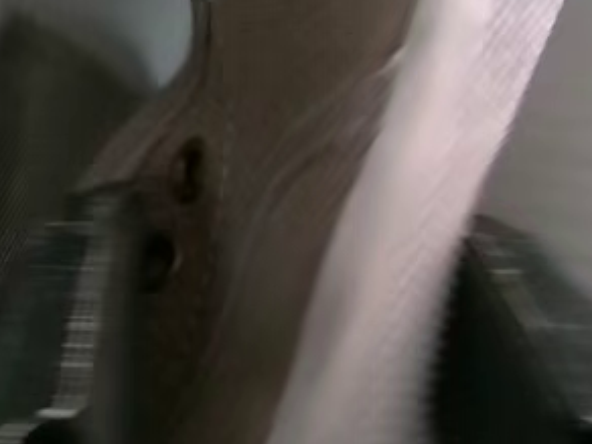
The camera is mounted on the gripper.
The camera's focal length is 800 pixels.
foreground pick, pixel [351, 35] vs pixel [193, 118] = pixel [351, 35]
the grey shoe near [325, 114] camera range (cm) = 8.2
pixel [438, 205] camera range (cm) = 7.8
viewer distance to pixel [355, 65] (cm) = 8.0
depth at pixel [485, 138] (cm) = 7.9
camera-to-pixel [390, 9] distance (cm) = 7.8
